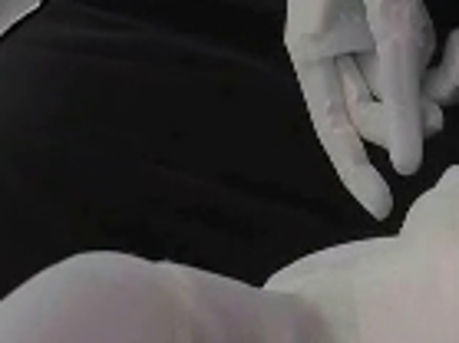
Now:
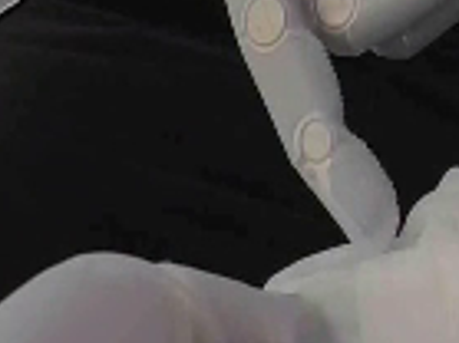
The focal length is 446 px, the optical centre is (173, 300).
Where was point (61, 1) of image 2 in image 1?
[80, 6]
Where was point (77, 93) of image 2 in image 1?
[97, 97]
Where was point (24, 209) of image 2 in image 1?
[44, 211]
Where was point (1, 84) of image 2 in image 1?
[21, 87]
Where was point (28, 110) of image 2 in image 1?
[48, 113]
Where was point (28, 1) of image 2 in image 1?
[48, 5]
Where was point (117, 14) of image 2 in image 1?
[137, 19]
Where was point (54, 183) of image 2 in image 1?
[74, 185]
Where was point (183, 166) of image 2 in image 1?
[202, 170]
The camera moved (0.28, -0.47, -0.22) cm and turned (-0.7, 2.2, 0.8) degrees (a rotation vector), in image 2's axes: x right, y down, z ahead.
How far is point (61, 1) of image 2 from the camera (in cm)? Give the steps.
In image 1: (80, 6)
Lens distortion: too large to triangulate
Depth ≈ 135.2 cm
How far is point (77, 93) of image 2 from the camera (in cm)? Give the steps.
In image 1: (97, 97)
Lens distortion: too large to triangulate
Depth ≈ 105.4 cm
